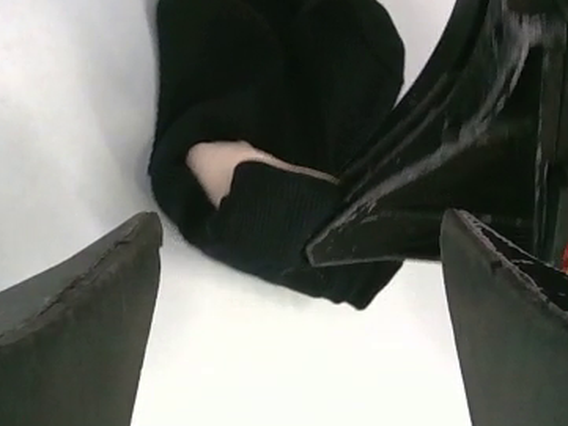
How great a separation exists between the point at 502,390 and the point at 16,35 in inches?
7.28

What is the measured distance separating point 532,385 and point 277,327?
0.581ft

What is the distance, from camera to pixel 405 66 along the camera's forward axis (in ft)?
1.042

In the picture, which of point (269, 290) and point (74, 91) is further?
point (269, 290)

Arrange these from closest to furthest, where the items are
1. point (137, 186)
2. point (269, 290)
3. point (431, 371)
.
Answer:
point (137, 186) → point (269, 290) → point (431, 371)

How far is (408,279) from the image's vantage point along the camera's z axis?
311mm

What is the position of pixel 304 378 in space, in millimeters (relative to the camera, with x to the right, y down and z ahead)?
(9, 70, 270)

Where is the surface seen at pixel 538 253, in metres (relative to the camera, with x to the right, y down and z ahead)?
(0.080, 0.013, 0.190)

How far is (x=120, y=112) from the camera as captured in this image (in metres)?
0.225

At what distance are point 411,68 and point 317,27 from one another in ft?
0.261

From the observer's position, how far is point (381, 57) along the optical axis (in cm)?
28.0

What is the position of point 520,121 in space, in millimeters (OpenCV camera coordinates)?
(66, -26, 167)

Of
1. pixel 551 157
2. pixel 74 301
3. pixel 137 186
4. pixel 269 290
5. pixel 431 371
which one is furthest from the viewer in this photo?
pixel 431 371

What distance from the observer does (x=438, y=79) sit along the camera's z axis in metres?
0.186

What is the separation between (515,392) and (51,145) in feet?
0.555

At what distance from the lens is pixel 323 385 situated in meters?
0.276

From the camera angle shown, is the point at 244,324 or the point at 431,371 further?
the point at 431,371

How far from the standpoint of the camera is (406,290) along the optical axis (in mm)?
311

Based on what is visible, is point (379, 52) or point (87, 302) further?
point (379, 52)

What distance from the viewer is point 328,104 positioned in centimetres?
26.4

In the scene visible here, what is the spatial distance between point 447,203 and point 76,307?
13.6cm

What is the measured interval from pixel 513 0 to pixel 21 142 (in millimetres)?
159

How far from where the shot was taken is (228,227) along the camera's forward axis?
8.42 inches
